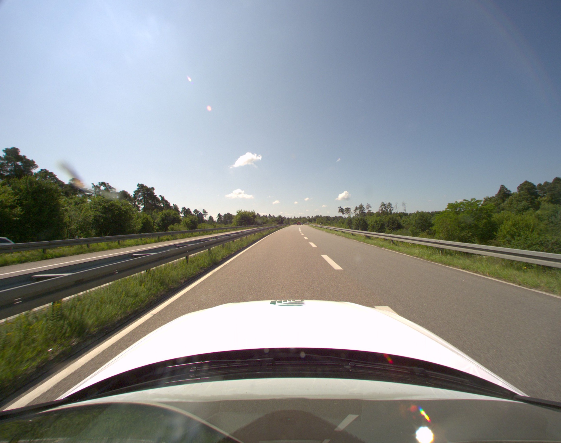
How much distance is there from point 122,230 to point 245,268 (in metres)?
40.1

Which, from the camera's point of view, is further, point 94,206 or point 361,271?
point 94,206

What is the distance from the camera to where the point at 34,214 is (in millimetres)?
22811

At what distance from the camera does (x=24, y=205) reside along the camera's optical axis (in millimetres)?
22563

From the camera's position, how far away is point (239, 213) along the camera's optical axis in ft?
202

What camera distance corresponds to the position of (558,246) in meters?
18.2

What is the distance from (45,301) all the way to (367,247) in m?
12.7

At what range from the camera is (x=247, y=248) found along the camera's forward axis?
12567mm

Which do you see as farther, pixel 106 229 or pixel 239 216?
pixel 239 216

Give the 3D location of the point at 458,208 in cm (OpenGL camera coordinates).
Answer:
(3453, 229, -4165)

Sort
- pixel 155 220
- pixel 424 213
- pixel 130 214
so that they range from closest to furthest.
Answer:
pixel 130 214 < pixel 155 220 < pixel 424 213

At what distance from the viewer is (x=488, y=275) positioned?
5.81 meters

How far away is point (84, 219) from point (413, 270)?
40688mm

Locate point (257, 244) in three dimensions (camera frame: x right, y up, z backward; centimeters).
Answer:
(-193, -167, -1483)

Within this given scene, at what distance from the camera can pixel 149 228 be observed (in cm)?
4998

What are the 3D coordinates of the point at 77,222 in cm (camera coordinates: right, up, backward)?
(-3159, -29, -3199)

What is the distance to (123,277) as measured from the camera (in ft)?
12.7

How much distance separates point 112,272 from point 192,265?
3025mm

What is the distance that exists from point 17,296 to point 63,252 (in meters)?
10.9

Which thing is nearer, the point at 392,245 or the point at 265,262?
the point at 265,262

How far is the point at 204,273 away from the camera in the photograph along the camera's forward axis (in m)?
6.39

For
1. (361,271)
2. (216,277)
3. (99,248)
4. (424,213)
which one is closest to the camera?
(216,277)

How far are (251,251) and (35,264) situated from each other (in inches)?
322
